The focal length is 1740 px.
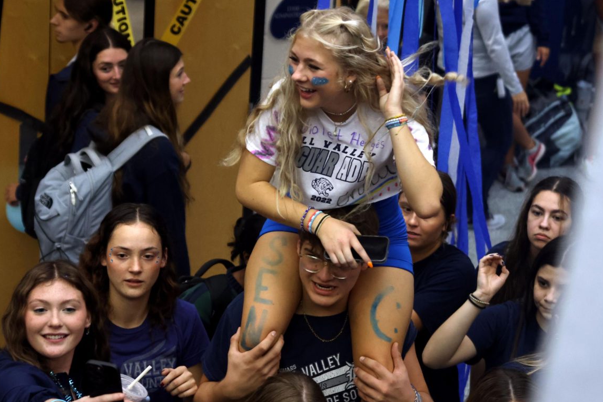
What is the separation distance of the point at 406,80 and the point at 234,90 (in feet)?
15.9

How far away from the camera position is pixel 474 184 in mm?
6980

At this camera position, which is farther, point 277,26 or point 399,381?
point 277,26

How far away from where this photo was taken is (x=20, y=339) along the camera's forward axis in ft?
16.7

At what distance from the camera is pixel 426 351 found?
6.18 metres

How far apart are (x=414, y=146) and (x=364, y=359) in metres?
0.75

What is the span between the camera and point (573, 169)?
1443 centimetres

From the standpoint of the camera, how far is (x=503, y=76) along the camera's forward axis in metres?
12.0

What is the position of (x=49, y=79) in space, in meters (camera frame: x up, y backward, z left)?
(0.65, -9.26, 1.34)

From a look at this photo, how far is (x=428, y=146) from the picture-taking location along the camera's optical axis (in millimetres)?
5203

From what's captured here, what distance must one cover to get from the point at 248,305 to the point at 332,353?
1.05 ft

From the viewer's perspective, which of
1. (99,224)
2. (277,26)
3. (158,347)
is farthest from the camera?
(277,26)

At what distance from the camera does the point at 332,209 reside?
5.45m

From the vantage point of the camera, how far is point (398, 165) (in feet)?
15.9

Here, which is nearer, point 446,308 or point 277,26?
point 446,308

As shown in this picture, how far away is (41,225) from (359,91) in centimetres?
273

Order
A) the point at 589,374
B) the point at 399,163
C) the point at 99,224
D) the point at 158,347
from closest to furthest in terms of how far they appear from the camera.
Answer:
the point at 589,374
the point at 399,163
the point at 158,347
the point at 99,224

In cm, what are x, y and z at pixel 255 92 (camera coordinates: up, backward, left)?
(63, -1010, 27)

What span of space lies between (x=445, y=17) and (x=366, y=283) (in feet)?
5.14

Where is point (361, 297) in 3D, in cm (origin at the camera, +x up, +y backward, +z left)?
(-30, -541, -19)

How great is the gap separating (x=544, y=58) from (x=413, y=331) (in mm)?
8326

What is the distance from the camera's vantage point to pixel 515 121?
44.8 feet

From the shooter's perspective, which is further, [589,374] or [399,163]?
[399,163]
